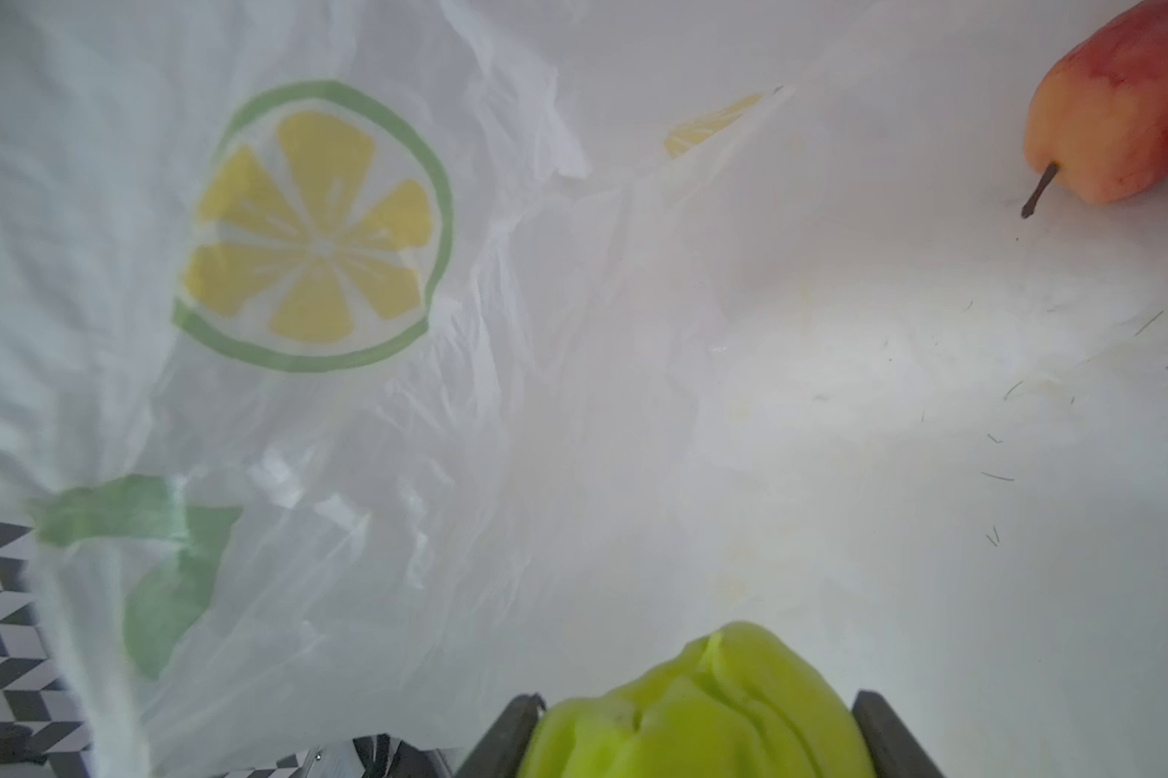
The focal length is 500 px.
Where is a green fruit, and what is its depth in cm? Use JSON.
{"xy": [706, 766], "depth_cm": 6.3}
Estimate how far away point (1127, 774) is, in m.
0.146
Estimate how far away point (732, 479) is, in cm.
27.6
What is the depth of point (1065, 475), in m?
0.181
